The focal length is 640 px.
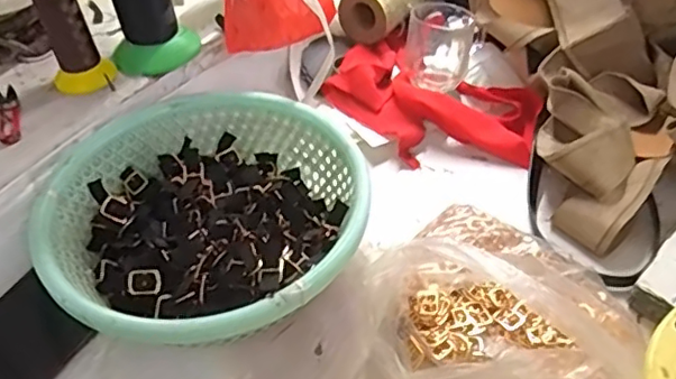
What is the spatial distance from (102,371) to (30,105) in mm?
286

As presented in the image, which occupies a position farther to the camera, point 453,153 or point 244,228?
point 453,153

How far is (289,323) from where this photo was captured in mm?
547

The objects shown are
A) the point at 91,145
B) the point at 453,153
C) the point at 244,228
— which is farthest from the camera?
the point at 453,153

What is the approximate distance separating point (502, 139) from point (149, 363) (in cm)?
39.6

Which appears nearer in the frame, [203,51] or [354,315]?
[354,315]

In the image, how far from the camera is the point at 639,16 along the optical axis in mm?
648

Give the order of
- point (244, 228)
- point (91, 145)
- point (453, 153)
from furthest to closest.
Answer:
point (453, 153), point (91, 145), point (244, 228)

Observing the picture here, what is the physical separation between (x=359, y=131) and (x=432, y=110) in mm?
81

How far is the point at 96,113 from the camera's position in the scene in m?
0.63

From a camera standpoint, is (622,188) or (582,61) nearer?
(622,188)

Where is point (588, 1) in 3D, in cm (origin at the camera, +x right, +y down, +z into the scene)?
(25.8, -19.3, 64.7)

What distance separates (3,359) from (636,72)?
2.250 feet

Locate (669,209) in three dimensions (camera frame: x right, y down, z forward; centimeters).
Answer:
(32.0, 1.9, 60.5)

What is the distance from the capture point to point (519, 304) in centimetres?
53.0

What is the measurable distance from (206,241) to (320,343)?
0.412 feet

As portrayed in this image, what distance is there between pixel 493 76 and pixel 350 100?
18.7 centimetres

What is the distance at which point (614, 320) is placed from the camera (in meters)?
0.51

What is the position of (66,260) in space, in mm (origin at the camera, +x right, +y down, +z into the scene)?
(-221, 58, 536)

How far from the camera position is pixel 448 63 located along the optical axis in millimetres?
730

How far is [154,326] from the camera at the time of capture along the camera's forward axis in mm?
451

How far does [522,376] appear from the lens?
461 millimetres

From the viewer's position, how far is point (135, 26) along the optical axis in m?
0.67
